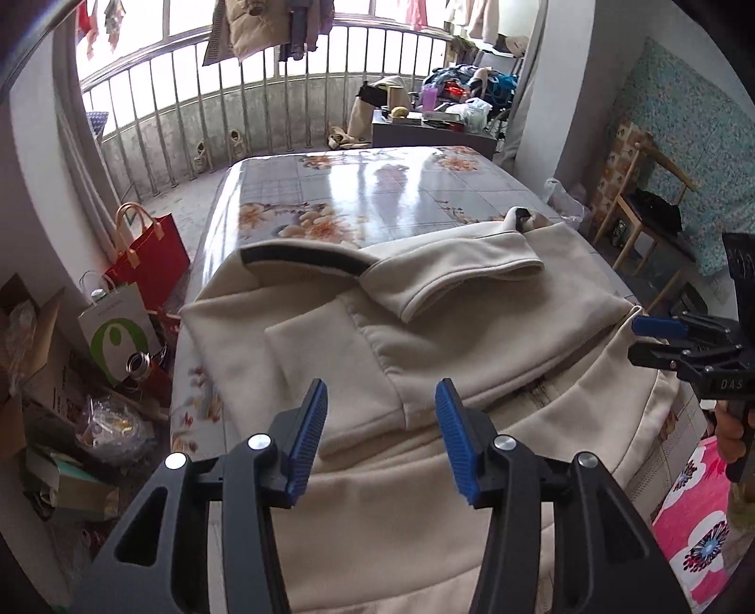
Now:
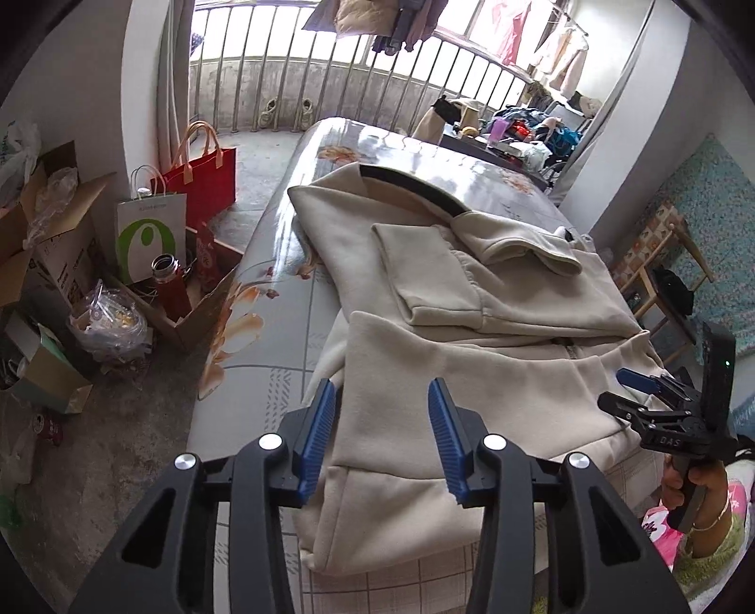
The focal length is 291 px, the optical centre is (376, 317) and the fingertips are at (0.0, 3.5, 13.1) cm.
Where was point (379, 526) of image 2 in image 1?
out of view
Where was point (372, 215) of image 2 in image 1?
[266, 311]
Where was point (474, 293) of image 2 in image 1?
[390, 389]
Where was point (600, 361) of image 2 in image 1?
[579, 389]
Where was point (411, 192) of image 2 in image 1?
[302, 264]
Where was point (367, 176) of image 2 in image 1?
[251, 262]
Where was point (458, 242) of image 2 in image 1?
[372, 305]
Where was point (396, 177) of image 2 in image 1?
[282, 251]
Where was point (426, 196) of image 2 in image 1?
[320, 262]
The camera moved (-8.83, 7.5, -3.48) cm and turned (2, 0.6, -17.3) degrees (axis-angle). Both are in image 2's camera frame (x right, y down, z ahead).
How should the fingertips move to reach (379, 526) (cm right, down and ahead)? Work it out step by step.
Match in image 1: out of view, so can't triangulate
Estimated depth ≈ 11.5 cm
Right of the camera ≈ 0.1 cm
Down from the camera ≈ 10.1 cm
From the fingertips = (right, down, depth) - fingertips = (0.1, 10.1, 11.5) - (0.0, 3.5, 13.1) = (0.1, 6.6, -1.6) cm
Between the fingers? no
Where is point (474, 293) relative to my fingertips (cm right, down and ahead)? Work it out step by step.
Match in image 1: (390, 389)
Lens distortion: small
With the camera's turn undone = (390, 389) rotated by (-2, -0.6, 17.3) degrees = (363, 400)
Shift in x = 363 - 474 = -111 px
Pixels from centre = 363 - 376 = -13 px
Depth = (focal length · move right - pixels from centre · move ahead) / shift = (291 · (-8.83) - (-13) · (-3.48)) / (-111) = (-2569.53 - 45.24) / (-111) = -2614.77 / (-111) = 23.6 cm
Right of the camera ≈ 8.3 cm
Down from the camera ≈ -2.1 cm
From the fingertips = (right, down, depth) - fingertips = (8.3, -2.1, 23.6) - (0.0, 3.5, 13.1) = (8.3, -5.6, 10.5) cm
Between the fingers? no
